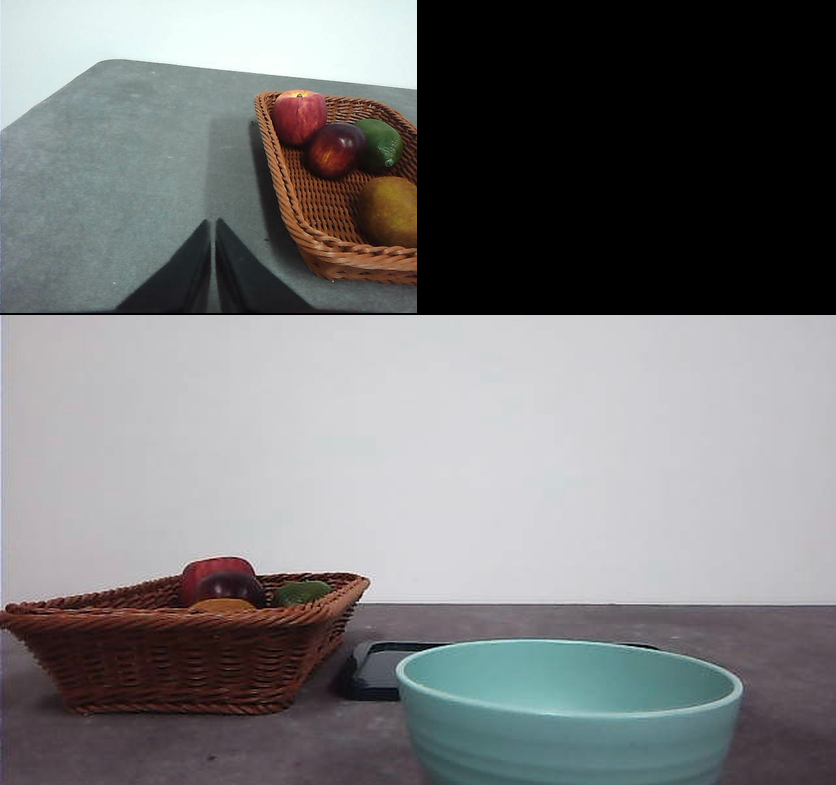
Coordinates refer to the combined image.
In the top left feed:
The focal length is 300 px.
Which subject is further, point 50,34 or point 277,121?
point 50,34

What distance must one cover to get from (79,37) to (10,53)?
0.536ft

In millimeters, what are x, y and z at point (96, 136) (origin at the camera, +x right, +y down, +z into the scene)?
(-156, -27, 395)

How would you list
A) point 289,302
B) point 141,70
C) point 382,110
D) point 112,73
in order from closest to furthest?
point 289,302 → point 382,110 → point 112,73 → point 141,70

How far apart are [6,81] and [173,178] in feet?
1.992

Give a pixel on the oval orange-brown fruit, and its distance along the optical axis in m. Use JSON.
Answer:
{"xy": [389, 210], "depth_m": 0.245}

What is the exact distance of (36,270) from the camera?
22.3 cm

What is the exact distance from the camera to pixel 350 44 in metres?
0.673

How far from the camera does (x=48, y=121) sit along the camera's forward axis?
41.7 centimetres

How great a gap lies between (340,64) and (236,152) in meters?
0.457

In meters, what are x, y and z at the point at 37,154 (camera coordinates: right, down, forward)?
(-0.206, -0.002, 0.349)

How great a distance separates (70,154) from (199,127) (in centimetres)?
17.9

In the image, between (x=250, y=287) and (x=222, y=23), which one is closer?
(x=250, y=287)

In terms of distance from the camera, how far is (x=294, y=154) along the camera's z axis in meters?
0.384

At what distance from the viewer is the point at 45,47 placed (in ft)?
2.189

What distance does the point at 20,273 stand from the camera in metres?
0.220

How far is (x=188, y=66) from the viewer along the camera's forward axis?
70.7cm

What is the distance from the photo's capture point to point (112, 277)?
0.224m

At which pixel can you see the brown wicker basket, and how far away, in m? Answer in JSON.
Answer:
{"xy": [306, 240], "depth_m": 0.200}
